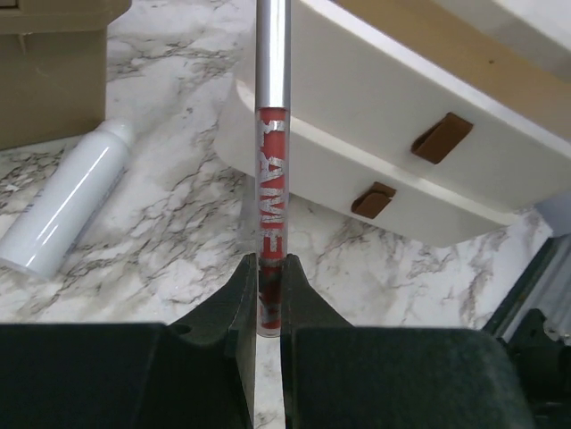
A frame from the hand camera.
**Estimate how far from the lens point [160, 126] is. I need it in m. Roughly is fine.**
0.37 meters

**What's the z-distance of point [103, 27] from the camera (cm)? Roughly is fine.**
21 centimeters

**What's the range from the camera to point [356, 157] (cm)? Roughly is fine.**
26 centimeters

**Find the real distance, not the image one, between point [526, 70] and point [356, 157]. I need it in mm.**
151 millimeters

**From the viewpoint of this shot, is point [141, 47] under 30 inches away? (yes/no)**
yes

